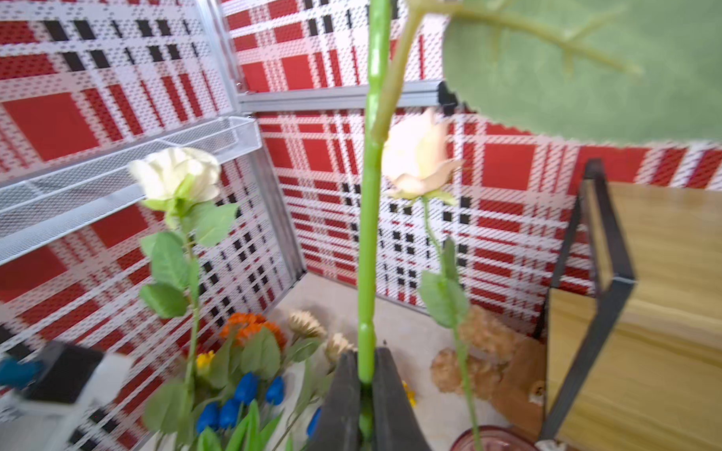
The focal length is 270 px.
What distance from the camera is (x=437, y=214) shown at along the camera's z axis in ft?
1.676

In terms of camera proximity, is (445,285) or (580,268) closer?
(445,285)

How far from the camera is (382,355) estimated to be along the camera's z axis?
8.9 centimetres

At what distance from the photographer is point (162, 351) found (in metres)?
0.541

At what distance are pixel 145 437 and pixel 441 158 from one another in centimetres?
73.8

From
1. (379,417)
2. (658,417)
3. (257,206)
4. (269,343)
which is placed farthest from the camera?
(257,206)

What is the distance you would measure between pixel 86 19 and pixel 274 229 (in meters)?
0.483

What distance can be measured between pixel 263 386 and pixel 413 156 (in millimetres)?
510

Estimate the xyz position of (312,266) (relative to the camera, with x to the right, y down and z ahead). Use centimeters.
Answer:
(-14.7, 11.6, 81.8)

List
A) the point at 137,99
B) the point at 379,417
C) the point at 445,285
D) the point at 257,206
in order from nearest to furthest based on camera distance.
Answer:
the point at 379,417
the point at 445,285
the point at 137,99
the point at 257,206

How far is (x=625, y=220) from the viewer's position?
0.820 feet

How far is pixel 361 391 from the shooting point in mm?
78

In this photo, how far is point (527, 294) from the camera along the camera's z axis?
1.678ft

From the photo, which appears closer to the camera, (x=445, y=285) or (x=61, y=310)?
(x=445, y=285)

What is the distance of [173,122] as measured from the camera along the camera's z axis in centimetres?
47.6

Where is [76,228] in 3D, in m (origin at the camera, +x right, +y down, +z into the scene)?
(-0.364, 0.003, 0.341)

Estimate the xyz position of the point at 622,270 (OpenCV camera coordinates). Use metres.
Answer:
(0.169, 0.027, 0.172)

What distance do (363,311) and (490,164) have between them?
407 mm

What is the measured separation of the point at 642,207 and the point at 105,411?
2.706ft

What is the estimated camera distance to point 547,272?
467 millimetres

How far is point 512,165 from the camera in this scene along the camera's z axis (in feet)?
1.304

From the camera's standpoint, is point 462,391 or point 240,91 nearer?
point 462,391

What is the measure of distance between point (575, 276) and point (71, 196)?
76.0cm
